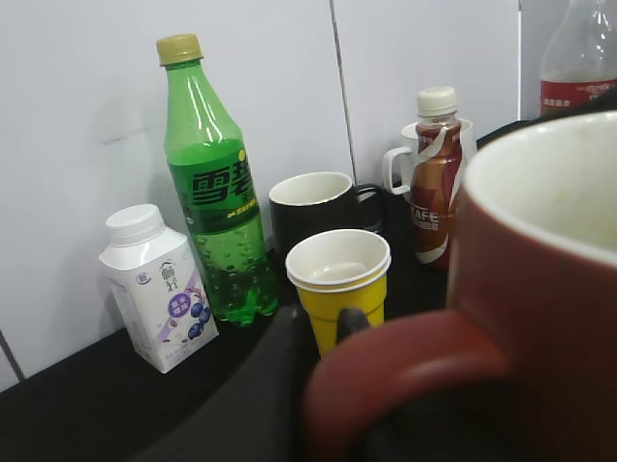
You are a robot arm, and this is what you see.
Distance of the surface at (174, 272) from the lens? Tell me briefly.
36.1 centimetres, roughly.
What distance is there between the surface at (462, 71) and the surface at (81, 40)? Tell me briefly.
Approximately 53.8 centimetres.
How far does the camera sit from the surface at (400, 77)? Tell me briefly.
About 62.2 centimetres from the camera.
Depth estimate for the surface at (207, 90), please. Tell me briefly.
Close to 35.5 centimetres.
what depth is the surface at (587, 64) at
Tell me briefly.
41.7 centimetres, roughly.
